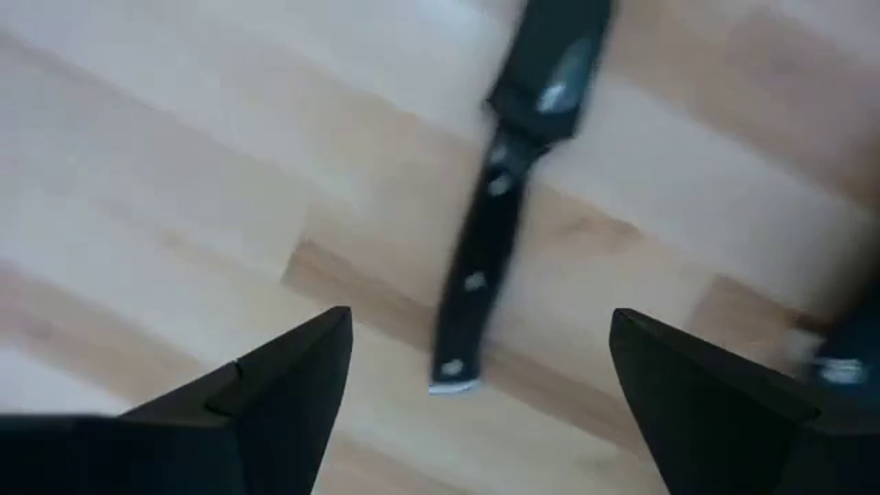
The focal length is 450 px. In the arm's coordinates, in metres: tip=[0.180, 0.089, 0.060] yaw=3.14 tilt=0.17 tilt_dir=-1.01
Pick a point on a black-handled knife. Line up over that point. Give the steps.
Black-handled knife: pixel (502, 206)
Spot straight below the gripper: (483, 264)
Error right in the image ~ 0.006 m
Error up in the image ~ 0.022 m
Image right, in the arm's axes = (cos(yaw), sin(yaw)) = (cos(3.14), sin(3.14)) = (-1.000, 0.002)
Image up, in the arm's axes = (-sin(yaw), cos(yaw)) = (-0.002, -1.000)
Move = error right * image right + error up * image up = 0.006 * (-1.000, 0.002) + 0.022 * (-0.002, -1.000) = (-0.006, -0.022) m
Goal = tip + move = (0.180, 0.089) + (-0.006, -0.022) = (0.174, 0.067) m
Distance to move = sqrt((-0.006)**2 + (-0.022)**2) = 0.023 m
Lined up to begin with (within 0.02 m)? 0.023 >= 0.02, so no
